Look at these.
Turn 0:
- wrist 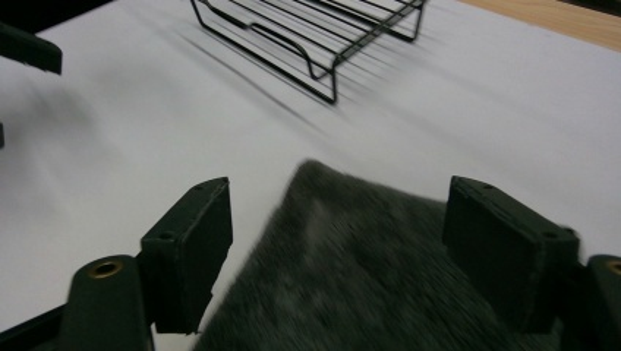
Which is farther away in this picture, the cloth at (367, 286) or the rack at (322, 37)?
the rack
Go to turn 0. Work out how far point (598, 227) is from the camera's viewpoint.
around 17.6 cm
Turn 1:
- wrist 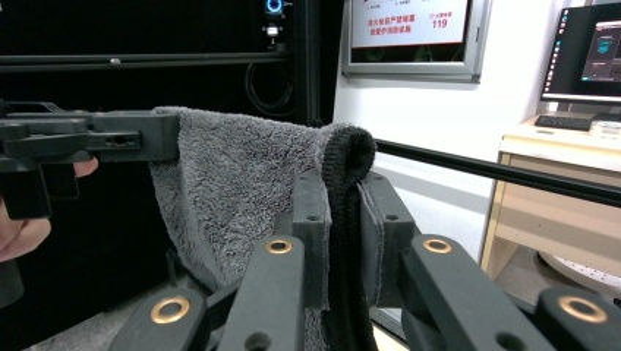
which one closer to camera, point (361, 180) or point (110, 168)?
point (361, 180)
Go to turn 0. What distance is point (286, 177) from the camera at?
around 21.6 cm
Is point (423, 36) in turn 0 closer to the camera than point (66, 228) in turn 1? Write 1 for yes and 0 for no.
1
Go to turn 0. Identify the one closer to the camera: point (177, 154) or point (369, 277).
point (369, 277)
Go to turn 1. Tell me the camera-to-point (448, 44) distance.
around 116.4 cm
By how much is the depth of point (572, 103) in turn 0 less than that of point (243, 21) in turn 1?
100.4 cm
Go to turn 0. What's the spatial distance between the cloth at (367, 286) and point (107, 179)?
around 19.8 cm
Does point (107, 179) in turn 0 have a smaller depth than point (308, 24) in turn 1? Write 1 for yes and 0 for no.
1
